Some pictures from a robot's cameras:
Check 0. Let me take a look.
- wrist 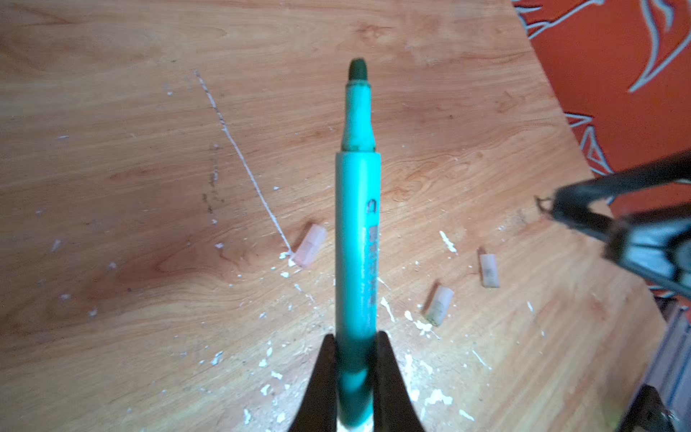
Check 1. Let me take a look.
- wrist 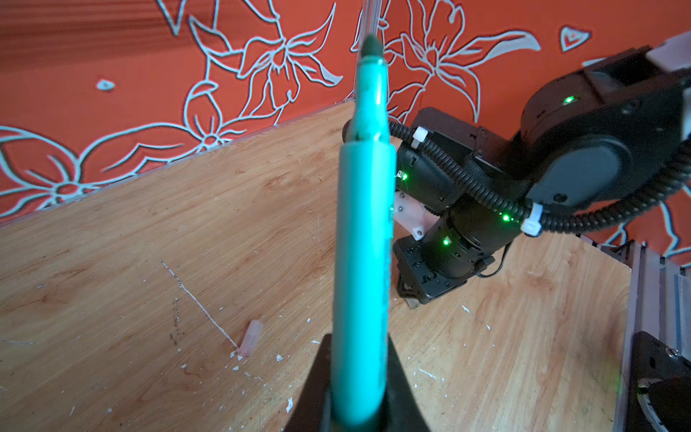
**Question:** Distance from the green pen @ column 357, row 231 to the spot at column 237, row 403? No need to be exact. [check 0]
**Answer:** 7 in

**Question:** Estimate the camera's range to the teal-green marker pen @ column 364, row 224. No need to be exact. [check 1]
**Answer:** 2 in

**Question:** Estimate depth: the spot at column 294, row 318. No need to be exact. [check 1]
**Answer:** 12 in

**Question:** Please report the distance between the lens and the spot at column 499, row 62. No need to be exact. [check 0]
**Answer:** 16 in

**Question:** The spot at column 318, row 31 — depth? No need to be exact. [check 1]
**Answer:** 23 in

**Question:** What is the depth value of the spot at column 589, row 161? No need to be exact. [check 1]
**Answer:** 5 in

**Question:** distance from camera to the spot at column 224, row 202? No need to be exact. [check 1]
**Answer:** 17 in

